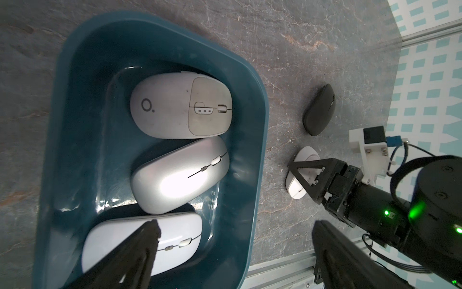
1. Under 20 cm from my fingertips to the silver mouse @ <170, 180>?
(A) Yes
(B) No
(A)
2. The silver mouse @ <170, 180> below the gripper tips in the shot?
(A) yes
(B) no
(B)
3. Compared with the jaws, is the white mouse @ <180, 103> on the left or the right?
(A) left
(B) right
(A)
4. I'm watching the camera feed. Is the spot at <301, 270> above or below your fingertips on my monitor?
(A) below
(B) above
(A)
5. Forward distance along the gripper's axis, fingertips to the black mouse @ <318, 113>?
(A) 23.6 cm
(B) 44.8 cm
(A)
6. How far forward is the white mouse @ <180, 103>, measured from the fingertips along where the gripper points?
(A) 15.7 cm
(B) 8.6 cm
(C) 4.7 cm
(B)
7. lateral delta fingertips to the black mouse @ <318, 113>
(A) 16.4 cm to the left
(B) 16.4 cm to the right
(B)
